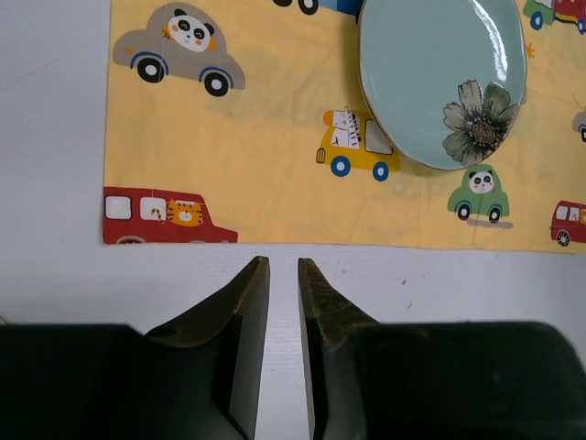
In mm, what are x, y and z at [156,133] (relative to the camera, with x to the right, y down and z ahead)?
(-100, -66, 256)

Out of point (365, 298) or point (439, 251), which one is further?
point (439, 251)

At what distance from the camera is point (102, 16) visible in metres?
0.237

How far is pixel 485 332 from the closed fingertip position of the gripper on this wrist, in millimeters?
119

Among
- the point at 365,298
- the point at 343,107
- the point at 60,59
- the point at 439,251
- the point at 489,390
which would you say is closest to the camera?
the point at 489,390

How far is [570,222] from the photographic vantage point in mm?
440

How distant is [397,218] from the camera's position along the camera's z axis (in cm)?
34.2

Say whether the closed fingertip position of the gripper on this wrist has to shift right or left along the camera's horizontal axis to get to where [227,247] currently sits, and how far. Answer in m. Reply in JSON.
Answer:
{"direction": "left", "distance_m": 0.048}

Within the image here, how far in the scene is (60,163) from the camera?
237 millimetres

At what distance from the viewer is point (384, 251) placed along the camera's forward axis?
13.43 inches

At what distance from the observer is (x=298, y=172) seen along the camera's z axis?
0.300m

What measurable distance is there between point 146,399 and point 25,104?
10.26 inches

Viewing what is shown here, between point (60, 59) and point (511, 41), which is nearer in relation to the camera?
point (60, 59)

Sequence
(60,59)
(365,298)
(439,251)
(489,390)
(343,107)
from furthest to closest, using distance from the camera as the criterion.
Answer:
(439,251), (365,298), (343,107), (60,59), (489,390)

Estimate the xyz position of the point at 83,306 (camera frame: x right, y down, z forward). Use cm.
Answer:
(-15.0, 5.7, 25.1)

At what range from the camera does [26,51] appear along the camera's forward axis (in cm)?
22.4

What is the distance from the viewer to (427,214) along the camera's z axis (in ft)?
1.164

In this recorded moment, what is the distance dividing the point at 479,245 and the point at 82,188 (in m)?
0.376

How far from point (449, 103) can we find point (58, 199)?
0.341m

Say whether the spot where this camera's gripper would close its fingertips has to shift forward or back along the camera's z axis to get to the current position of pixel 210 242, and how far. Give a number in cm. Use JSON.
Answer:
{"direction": "forward", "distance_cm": 12.9}

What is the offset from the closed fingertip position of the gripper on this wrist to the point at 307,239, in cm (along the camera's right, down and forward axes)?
(1.6, -0.4, 16.0)

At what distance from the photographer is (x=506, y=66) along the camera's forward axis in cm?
35.9

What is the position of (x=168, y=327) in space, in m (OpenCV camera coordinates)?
(-0.027, 0.022, 0.076)

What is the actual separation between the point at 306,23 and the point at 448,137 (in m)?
0.170

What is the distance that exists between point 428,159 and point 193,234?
217 mm

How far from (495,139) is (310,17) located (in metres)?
0.216

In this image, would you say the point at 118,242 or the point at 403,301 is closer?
the point at 118,242
